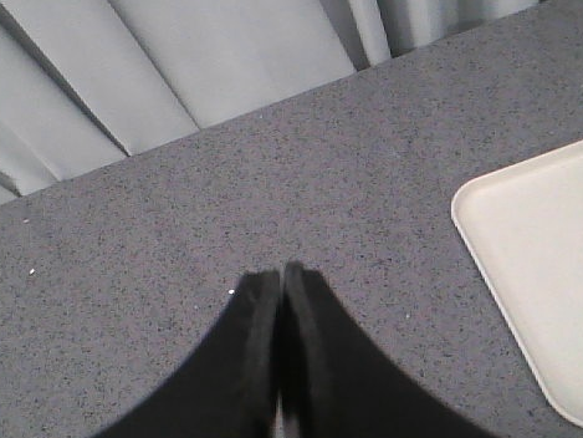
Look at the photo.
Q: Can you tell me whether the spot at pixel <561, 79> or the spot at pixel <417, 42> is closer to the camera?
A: Closer: the spot at pixel <561, 79>
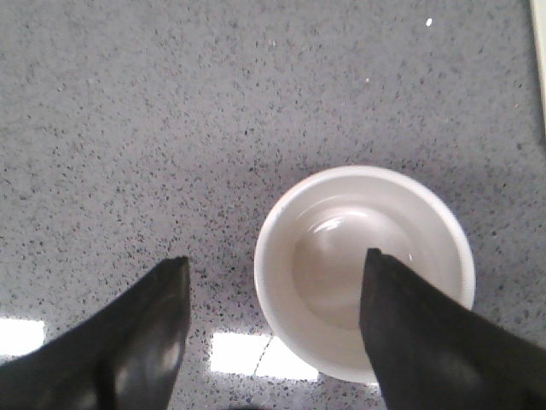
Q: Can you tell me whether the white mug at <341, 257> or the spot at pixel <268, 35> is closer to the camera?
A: Closer: the white mug at <341, 257>
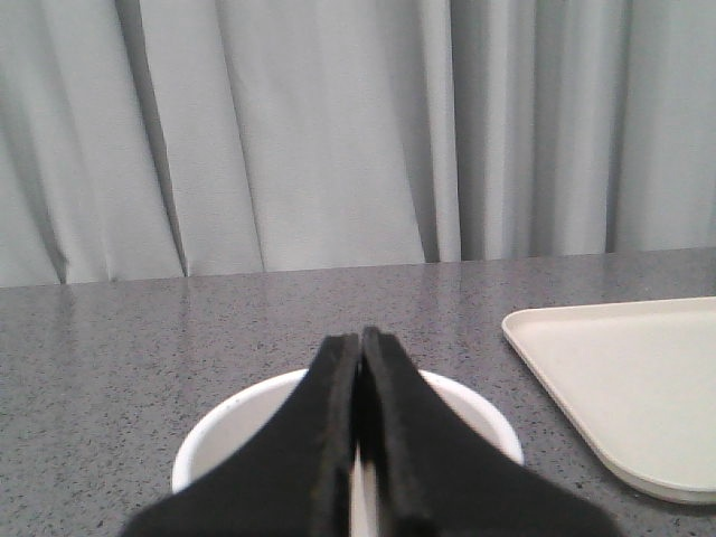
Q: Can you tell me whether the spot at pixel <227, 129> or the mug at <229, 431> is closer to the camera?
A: Closer: the mug at <229, 431>
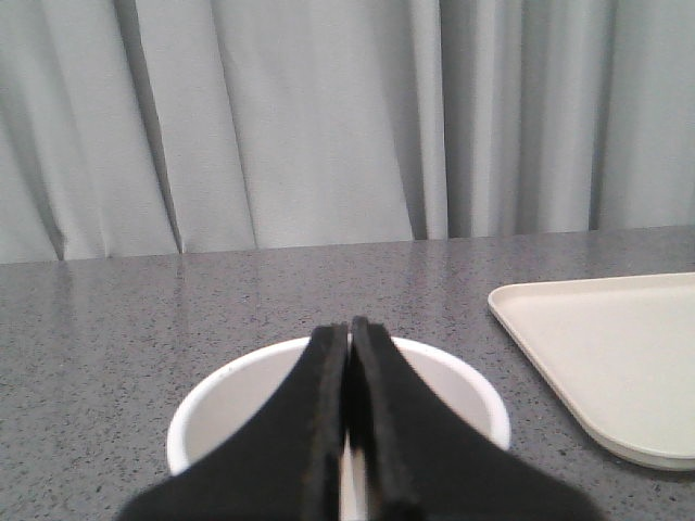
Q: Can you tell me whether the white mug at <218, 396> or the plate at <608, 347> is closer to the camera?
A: Closer: the white mug
